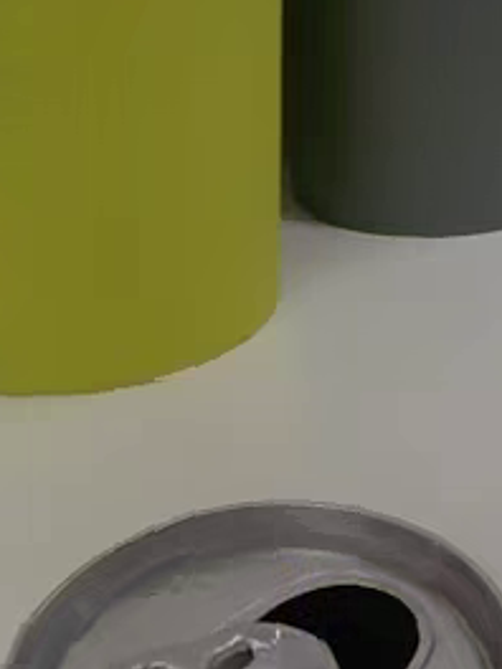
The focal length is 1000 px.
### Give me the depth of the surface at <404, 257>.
About 46.0 cm.

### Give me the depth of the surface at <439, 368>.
About 36.1 cm.

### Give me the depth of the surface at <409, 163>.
About 46.2 cm.

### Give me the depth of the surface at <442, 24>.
About 42.6 cm.

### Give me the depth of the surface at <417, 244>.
About 47.1 cm.

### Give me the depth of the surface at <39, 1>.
About 30.1 cm.

